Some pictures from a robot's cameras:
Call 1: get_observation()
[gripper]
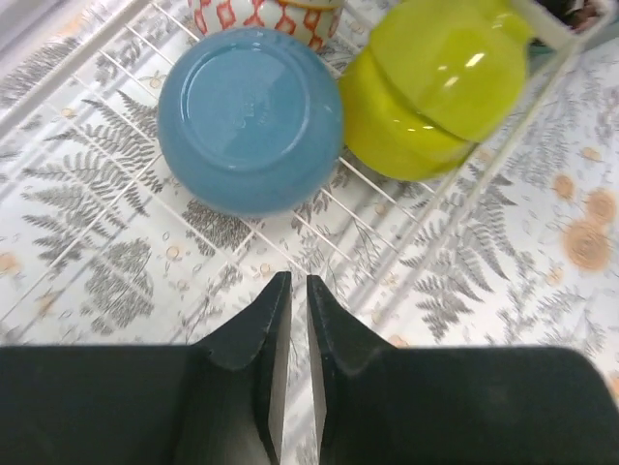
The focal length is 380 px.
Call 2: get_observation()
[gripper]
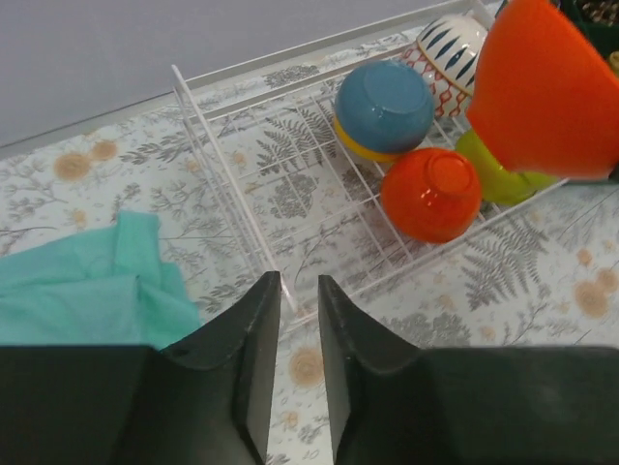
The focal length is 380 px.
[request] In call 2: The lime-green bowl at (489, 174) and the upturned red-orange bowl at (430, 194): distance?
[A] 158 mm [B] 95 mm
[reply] B
